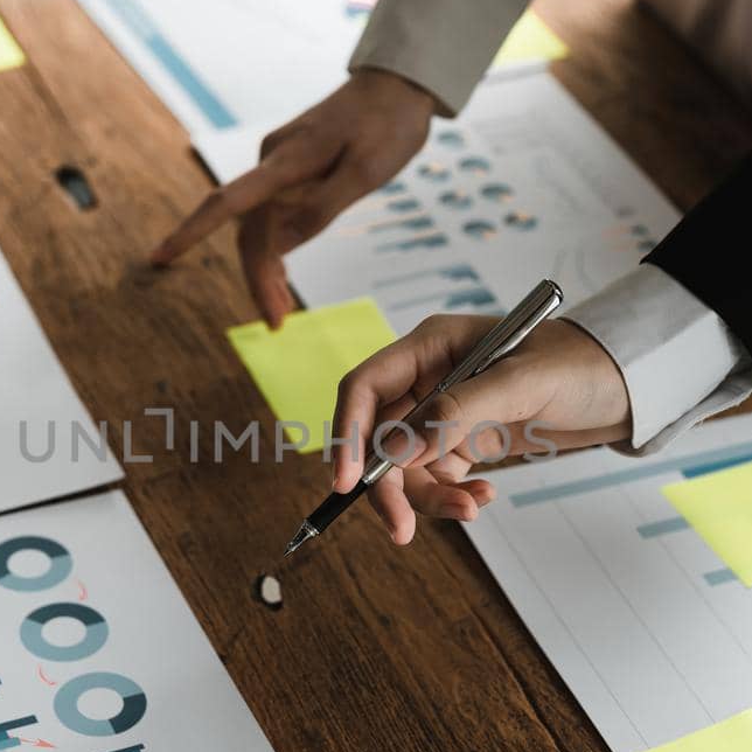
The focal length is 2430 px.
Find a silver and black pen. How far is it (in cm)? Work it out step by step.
Location: (447, 383)
Opposite edges: (284, 554), (555, 284)
Apparent size = √((555 - 284)² + (554 - 284)²) = 383 px
Real size ≈ 14.5 cm
Depth = focal length · real size / apparent size = 2430 · 14.5 / 383 = 92.0 cm
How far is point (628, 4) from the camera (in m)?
1.320
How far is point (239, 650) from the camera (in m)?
0.930
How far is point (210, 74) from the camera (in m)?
1.209
